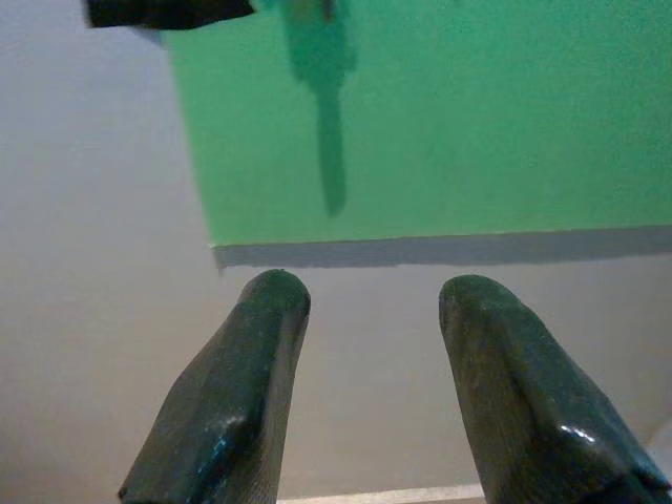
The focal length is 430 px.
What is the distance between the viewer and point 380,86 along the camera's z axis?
0.965 feet

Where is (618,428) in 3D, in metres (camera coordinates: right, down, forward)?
(0.038, 0.024, 0.057)

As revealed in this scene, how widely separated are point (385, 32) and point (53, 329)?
399 millimetres

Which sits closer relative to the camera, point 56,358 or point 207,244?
point 207,244

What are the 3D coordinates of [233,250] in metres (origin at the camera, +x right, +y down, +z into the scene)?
(-0.092, -0.001, 0.363)

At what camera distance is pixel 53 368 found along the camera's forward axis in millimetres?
437

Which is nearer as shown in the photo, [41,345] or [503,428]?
[503,428]

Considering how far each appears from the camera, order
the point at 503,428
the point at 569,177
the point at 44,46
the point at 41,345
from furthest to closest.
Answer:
the point at 41,345 → the point at 569,177 → the point at 44,46 → the point at 503,428

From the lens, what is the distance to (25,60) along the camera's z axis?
10.74 inches

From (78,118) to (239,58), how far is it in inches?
4.90

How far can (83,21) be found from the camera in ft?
0.863

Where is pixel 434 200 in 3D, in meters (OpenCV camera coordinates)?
(0.076, -0.042, 0.347)

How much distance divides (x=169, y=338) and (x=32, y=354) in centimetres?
14.1

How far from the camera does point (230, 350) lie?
0.067 m

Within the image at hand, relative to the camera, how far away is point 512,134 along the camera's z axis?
1.055 feet

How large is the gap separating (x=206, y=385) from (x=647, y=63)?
370 millimetres

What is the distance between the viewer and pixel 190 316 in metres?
0.407

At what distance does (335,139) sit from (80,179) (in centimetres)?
19.7

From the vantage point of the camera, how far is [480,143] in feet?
1.060

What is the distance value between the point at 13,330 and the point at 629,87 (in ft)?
1.867

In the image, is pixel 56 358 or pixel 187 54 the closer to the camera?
pixel 187 54

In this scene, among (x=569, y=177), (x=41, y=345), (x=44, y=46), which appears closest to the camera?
(x=44, y=46)

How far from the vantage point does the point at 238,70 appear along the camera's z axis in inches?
11.09
